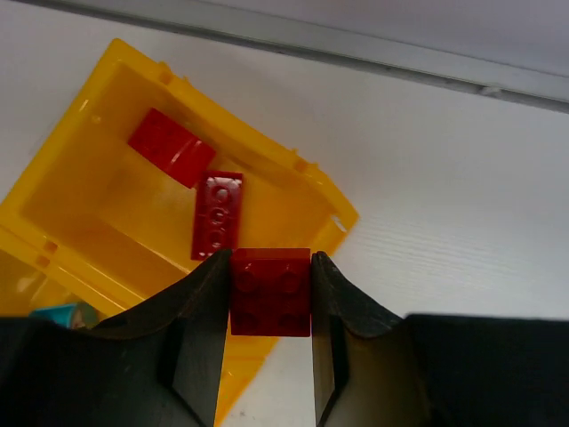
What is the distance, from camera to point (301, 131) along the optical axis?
0.269 m

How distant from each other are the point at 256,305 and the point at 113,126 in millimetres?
157

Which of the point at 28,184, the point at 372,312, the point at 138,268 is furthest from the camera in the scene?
the point at 138,268

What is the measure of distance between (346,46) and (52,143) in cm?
21.8

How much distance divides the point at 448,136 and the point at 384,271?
0.119m

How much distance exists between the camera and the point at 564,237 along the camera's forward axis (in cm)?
28.4

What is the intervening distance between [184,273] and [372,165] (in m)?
0.168

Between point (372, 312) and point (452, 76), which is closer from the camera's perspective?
point (372, 312)

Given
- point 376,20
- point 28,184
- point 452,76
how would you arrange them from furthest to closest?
point 452,76 > point 376,20 > point 28,184

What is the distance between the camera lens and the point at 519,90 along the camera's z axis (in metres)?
0.281

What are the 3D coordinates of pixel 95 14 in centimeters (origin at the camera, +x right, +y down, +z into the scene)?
(-14.2, -15.6, 26.3)

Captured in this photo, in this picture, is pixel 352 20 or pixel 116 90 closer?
pixel 116 90

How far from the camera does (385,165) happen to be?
0.898ft

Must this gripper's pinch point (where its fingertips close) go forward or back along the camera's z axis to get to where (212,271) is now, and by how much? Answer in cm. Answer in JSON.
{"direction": "back", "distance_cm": 3.5}

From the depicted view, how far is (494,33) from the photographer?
250mm

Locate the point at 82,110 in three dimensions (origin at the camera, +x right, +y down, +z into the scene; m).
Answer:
(-0.109, -0.059, 0.188)

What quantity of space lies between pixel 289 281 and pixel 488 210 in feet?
0.737

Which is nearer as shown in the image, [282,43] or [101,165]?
[101,165]

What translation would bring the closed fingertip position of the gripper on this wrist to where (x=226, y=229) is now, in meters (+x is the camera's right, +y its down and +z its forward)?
(-0.034, -0.009, 0.100)

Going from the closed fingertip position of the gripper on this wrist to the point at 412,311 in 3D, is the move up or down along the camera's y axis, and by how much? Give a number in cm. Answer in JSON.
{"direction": "down", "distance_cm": 5.8}

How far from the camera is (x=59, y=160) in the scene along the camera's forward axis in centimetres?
19.2

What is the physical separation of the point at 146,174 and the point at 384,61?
207 mm

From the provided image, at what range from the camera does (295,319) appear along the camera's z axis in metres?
0.133

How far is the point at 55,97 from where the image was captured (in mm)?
260

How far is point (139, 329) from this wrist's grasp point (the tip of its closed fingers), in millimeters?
85

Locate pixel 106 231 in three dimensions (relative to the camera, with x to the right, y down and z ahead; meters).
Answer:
(-0.126, 0.009, 0.249)

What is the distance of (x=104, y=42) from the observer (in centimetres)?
26.0
